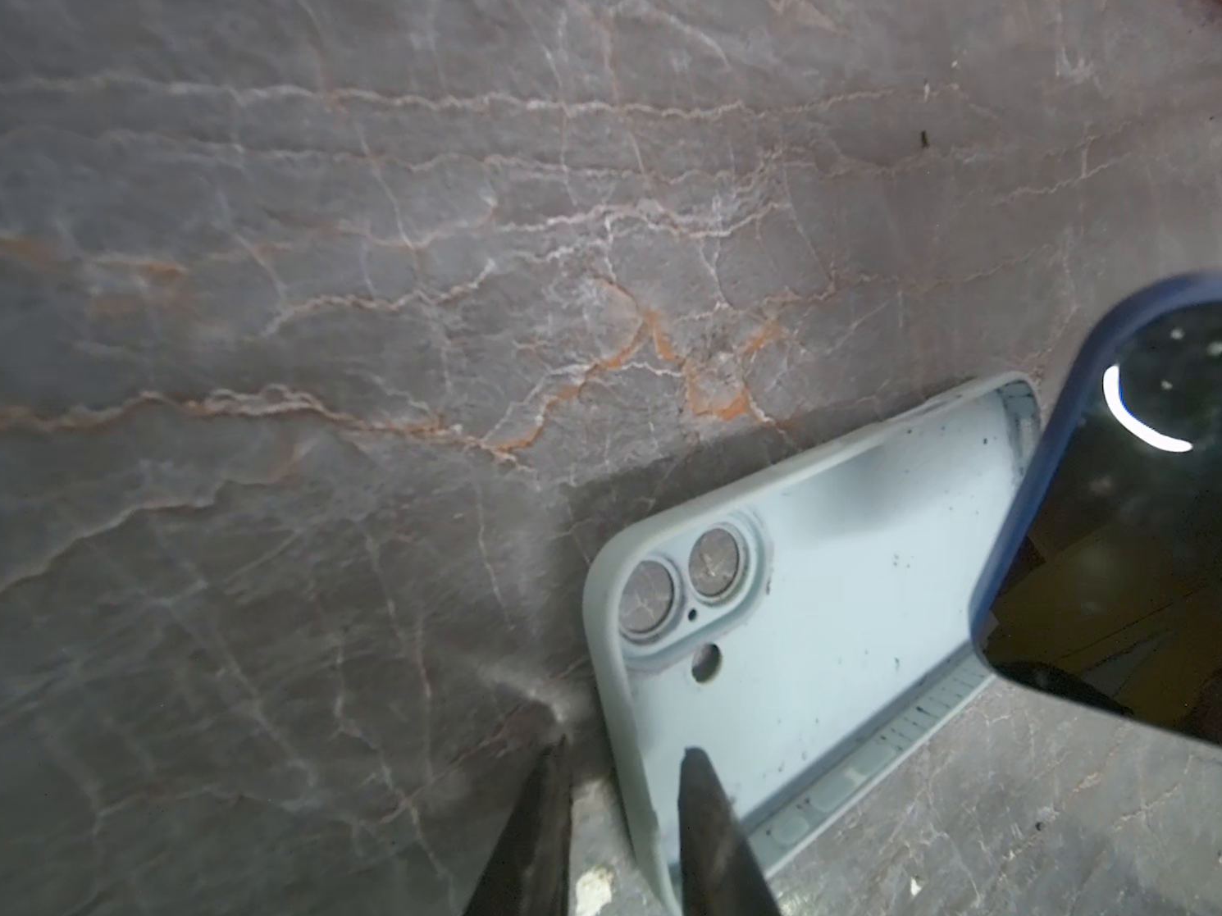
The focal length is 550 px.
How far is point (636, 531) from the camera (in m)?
0.104
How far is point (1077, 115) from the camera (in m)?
0.186
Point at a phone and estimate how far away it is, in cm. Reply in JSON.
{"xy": [1185, 595], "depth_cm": 8.4}
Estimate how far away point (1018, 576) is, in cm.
9.8
